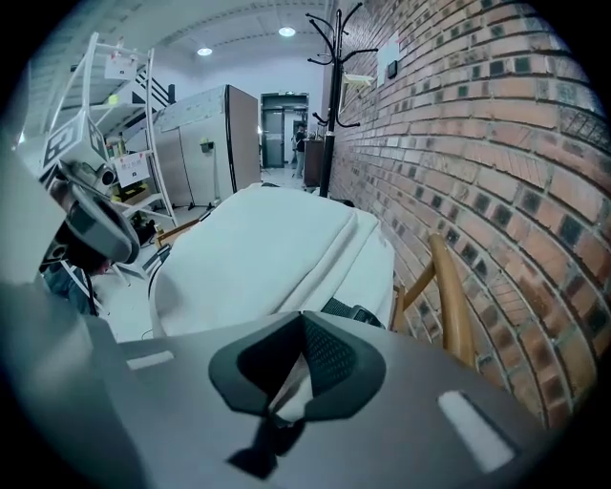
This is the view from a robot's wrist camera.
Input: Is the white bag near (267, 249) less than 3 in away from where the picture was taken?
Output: No.
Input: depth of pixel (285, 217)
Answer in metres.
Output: 0.190 m.
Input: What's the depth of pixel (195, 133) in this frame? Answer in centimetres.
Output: 146.9 cm.
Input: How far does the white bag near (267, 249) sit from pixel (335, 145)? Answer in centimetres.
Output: 241.5 cm.
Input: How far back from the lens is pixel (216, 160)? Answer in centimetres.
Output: 171.9 cm.
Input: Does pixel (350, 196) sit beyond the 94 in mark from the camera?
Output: No.
